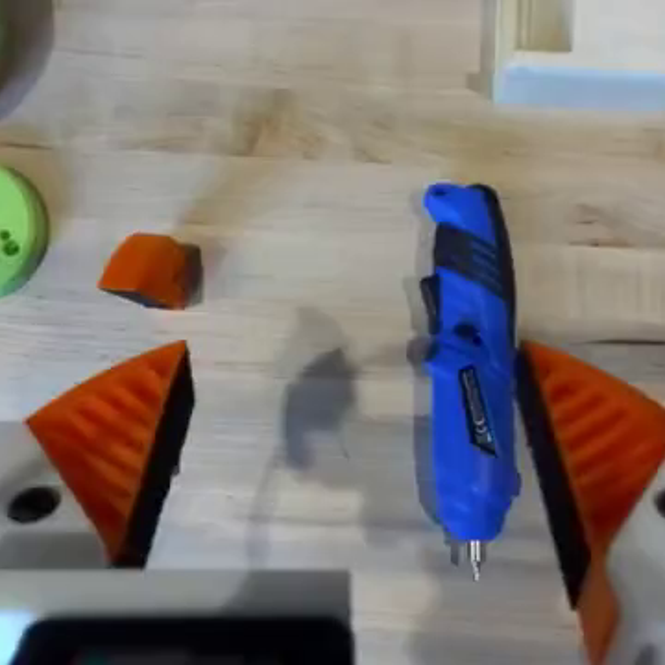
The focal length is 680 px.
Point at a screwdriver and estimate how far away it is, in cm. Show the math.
Pixel: (466, 361)
Opposite edges: (465, 184), (476, 579)
Apparent size = sqrt((476 - 465)**2 + (579 - 184)**2) = 395 px
Physical size ~ 23.0 cm
Distance = focal length * physical size / apparent size = 680 * 23.0 / 395 = 39.6 cm
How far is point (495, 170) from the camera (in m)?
0.426
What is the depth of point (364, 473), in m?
0.411
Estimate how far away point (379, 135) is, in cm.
43.0
